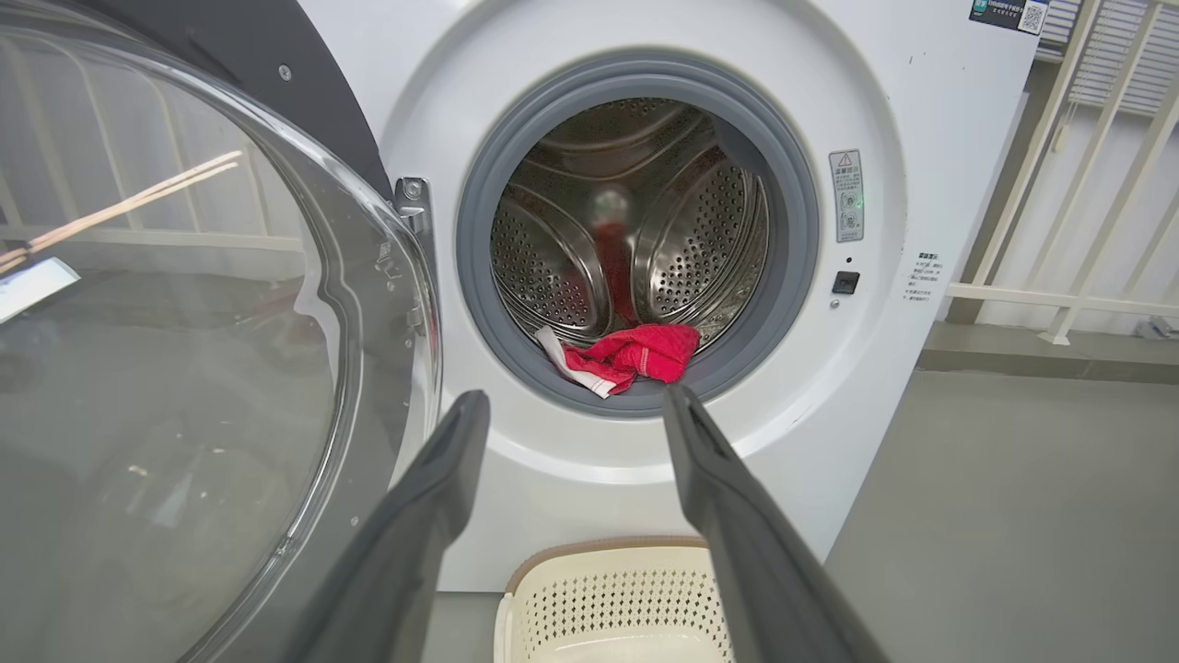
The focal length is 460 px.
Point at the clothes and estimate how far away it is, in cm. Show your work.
Location: (626, 354)
Edge pixels: (554, 363), (689, 359)
Apparent span = √((689 − 554)² + (363 − 359)²) = 135 px
Real span ≈ 14.2 cm
Depth = focal length × real span / apparent span = 460 × 14.2 / 135 = 48.4 cm
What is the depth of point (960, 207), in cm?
37.1
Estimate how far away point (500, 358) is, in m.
0.428
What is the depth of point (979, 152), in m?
0.353
